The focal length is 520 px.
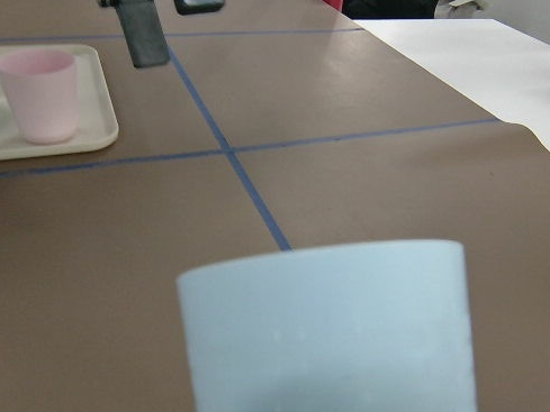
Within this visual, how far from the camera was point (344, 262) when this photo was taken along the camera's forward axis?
3.96 inches

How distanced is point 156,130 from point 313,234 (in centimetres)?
25.0

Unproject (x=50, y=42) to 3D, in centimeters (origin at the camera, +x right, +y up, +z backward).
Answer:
(-34.7, 25.4, -82.2)

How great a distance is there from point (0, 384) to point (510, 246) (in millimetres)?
433

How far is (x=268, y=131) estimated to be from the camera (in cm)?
63.9

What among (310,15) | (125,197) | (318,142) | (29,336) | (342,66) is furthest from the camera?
(310,15)

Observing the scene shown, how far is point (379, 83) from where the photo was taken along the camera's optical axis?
0.80 metres

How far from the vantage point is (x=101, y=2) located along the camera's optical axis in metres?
0.37

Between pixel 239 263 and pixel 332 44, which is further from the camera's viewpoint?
pixel 332 44

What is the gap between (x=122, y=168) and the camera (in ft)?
1.79

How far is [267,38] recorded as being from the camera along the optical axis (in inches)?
36.41

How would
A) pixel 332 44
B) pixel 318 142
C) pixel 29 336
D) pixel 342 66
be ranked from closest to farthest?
pixel 29 336 → pixel 318 142 → pixel 342 66 → pixel 332 44

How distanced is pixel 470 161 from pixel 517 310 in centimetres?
24.8

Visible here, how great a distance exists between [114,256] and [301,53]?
1.856 ft

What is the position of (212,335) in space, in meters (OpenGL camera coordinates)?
(-0.013, -0.027, -0.108)

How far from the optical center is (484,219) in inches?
20.53

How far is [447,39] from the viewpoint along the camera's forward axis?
4.492ft

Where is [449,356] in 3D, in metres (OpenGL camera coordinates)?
(0.036, -0.031, -0.106)

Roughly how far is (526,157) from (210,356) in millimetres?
631

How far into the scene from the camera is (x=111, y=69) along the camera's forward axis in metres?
0.76

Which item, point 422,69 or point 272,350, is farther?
point 422,69

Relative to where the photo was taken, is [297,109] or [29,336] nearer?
[29,336]
